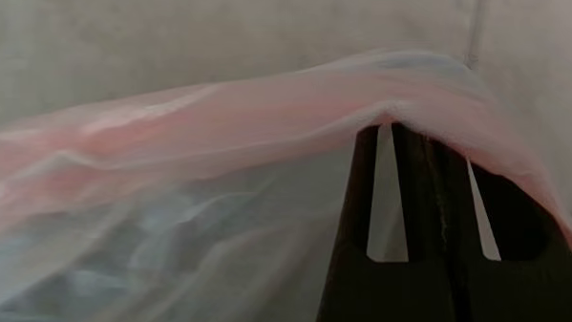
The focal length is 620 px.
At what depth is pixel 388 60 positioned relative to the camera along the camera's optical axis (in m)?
0.324

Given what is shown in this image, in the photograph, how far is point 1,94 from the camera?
1.382 feet

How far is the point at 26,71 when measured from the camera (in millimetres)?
410

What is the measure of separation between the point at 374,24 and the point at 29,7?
0.220 m

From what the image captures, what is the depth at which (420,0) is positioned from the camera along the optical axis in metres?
0.307

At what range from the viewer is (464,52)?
0.307 m

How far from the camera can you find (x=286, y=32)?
0.339 meters

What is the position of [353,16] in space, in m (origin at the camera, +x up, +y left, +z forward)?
(0.077, -0.036, 0.322)

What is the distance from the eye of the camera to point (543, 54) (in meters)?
0.294

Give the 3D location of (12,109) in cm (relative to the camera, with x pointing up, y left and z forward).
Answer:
(3.4, 17.3, 42.1)

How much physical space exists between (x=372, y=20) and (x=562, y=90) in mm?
105

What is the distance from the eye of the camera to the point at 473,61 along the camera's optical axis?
12.10 inches

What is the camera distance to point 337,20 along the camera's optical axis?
326 millimetres

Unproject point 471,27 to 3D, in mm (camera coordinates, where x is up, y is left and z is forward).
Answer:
(68, -95, 302)
